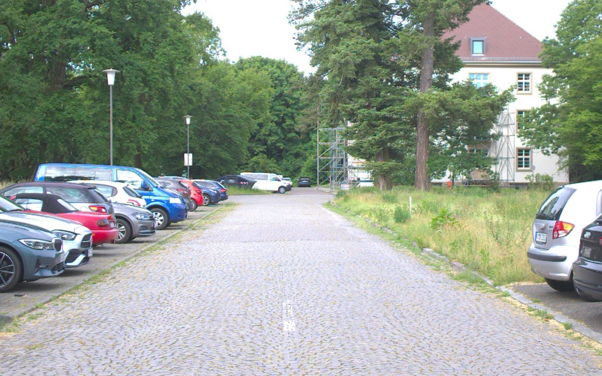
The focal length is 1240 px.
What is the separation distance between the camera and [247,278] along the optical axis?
19.2m

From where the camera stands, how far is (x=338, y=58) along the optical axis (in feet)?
259

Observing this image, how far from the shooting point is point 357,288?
17.4m

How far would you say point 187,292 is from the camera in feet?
55.0

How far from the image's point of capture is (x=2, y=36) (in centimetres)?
7582

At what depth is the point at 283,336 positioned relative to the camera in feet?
39.6

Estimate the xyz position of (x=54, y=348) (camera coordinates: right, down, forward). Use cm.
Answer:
(-229, 148, 1146)

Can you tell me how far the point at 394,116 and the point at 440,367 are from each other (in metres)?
68.8

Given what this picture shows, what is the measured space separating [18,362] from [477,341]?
4.33 metres

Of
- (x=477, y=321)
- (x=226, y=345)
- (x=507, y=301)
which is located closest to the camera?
(x=226, y=345)

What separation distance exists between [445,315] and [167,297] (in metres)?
3.90

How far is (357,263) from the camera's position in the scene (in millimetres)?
22321

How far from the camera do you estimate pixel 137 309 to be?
1482 centimetres

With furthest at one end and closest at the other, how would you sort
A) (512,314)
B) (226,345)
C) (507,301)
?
(507,301) > (512,314) > (226,345)

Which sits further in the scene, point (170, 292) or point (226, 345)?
point (170, 292)

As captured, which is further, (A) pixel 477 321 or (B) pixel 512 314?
(B) pixel 512 314

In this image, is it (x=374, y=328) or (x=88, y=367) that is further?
(x=374, y=328)

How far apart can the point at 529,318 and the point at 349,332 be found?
2970mm

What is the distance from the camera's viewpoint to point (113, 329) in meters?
12.9

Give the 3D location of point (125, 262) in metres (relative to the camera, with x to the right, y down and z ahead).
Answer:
(-3.34, 1.41, 23.48)

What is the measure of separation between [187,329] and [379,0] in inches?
2613

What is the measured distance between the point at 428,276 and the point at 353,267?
1644 millimetres

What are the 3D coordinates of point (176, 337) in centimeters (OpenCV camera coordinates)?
(-123, 147, 1218)
